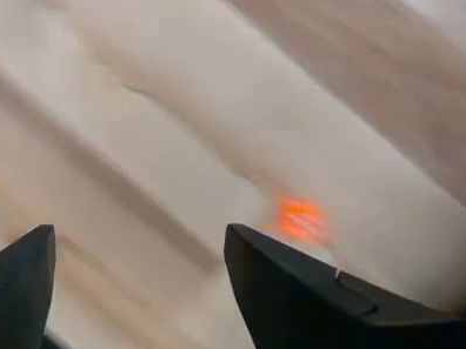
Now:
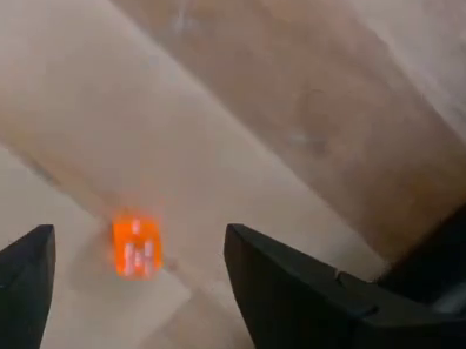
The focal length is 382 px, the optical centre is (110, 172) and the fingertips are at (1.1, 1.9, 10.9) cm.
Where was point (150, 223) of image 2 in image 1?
[311, 206]
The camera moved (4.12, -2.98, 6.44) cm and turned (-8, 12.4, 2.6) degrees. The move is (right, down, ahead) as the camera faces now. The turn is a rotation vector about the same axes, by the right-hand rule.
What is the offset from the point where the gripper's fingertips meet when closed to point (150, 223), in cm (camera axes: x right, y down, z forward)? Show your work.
Same point in image 1: (311, 206)
Lens distortion: small
Without the rotation = (311, 206) rotated by (8, -12.4, -2.6) degrees = (215, 145)
Parallax in y = 145 - 223 = -78 px
Pixels from centre = 145 - 172 = -27 px
Depth = (focal length * move down - pixels from centre * move ahead) / parallax = (382 * (-2.98) - (-27) * 6.44) / (-78) = (-1138.36 - (-173.88)) / (-78) = -964.48 / (-78) = 12.4 cm
Right of the camera = (x - centre x) * depth / focal length = (150 - 110) * 12.4 / 382 = 1.3 cm
Down from the camera = (y - centre y) * depth / focal length = (223 - 172) * 12.4 / 382 = 1.7 cm
Offset = (right, down, depth) - fingertips = (1.3, 1.7, 12.4) - (1.1, 1.9, 10.9) = (0.2, -0.2, 1.5) cm
Between the fingers? maybe
